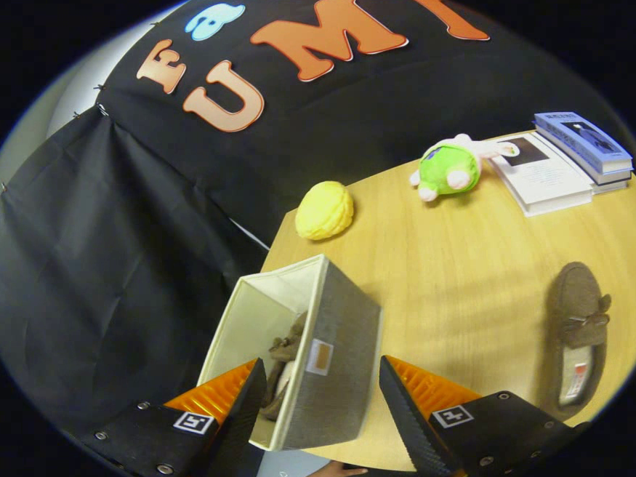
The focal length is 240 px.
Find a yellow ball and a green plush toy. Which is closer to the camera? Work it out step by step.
Yellow ball: at (324, 209), depth ≈ 54.9 cm
Green plush toy: at (451, 169), depth ≈ 33.8 cm
Comparison: 33.8 < 54.9
Closer to the camera: green plush toy
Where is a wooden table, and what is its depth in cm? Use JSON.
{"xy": [466, 283], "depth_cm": 31.6}
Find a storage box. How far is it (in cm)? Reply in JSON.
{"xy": [313, 355], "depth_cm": 21.4}
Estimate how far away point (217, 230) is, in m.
1.02
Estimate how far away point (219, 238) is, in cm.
102.7
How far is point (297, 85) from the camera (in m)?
0.51
